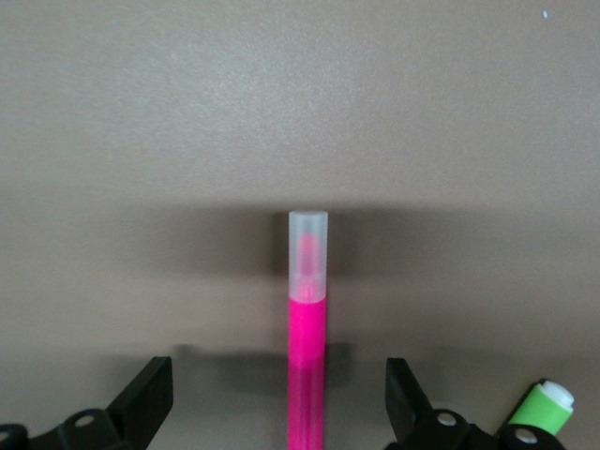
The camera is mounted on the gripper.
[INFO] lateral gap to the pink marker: Right: 1.2 cm
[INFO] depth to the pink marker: 14.6 cm
